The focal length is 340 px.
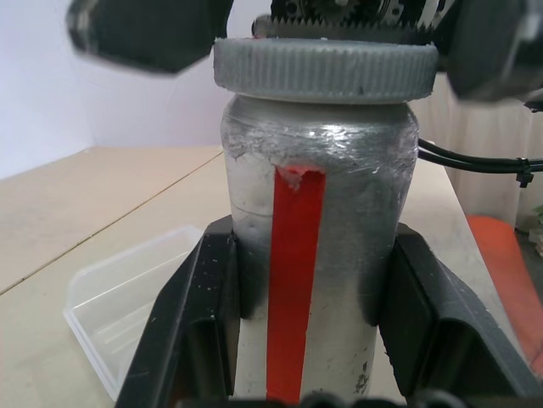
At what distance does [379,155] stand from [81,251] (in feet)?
1.194

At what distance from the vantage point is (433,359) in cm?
6.3

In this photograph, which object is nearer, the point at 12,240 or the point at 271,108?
the point at 271,108

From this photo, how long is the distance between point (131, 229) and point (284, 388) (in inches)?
13.45

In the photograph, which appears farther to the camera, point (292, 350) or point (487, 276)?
point (487, 276)

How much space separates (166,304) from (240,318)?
25 millimetres

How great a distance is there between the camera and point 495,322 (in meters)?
0.061

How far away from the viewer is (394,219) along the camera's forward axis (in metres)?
0.071

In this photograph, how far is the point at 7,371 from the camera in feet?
0.681

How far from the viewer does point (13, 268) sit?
328 mm

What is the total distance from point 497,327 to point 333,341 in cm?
3.4

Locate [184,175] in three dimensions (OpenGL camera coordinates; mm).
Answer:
(-141, 47, -541)

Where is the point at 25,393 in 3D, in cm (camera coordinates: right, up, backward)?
(-14.4, -11.0, -19.1)

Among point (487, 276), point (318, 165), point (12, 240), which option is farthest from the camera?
point (12, 240)

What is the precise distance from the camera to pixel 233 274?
0.244ft

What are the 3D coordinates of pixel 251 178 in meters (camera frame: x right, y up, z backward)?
(-0.004, 0.005, -0.066)

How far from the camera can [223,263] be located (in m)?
0.069

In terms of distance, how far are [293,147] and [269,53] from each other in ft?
0.054

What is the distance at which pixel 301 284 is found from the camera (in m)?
0.070

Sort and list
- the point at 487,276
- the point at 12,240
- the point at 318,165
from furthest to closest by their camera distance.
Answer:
the point at 12,240
the point at 487,276
the point at 318,165

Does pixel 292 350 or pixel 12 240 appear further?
pixel 12 240

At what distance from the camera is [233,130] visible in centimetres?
6.7

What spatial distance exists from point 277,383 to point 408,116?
0.232ft
